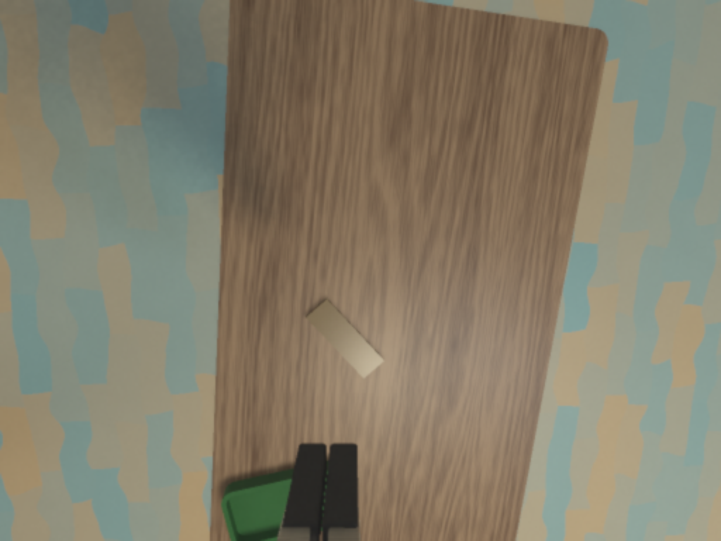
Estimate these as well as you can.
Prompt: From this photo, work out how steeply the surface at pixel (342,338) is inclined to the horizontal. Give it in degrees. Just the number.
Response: 0

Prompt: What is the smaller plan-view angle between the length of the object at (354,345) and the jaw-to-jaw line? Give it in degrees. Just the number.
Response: 49

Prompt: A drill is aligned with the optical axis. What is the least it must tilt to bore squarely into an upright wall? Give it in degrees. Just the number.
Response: 77

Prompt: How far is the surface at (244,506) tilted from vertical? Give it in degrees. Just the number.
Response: 90

